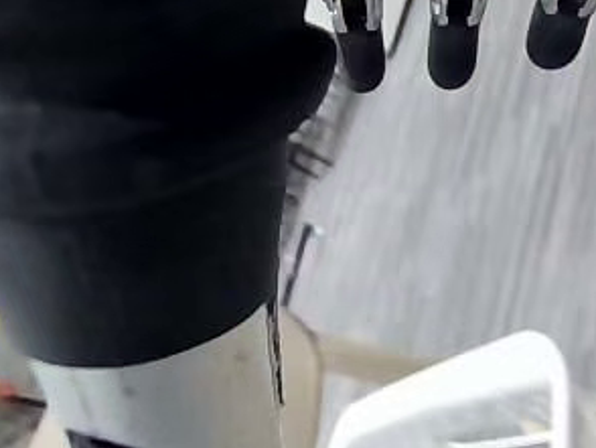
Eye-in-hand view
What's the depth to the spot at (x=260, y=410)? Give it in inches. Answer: In this image, the depth of the spot at (x=260, y=410) is roughly 2.9 inches.
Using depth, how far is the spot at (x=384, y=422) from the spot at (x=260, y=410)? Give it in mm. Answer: The real-world distance between the spot at (x=384, y=422) and the spot at (x=260, y=410) is approximately 310 millimetres.
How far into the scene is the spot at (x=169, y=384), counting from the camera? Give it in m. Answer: The distance between the lens and the spot at (x=169, y=384) is 0.064 metres.
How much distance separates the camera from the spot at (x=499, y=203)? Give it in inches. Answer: From the lens, the spot at (x=499, y=203) is about 51.6 inches away.
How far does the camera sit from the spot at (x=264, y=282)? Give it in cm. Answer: Seen from the camera, the spot at (x=264, y=282) lies at a depth of 6.7 centimetres.
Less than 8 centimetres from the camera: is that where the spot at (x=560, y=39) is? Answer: no
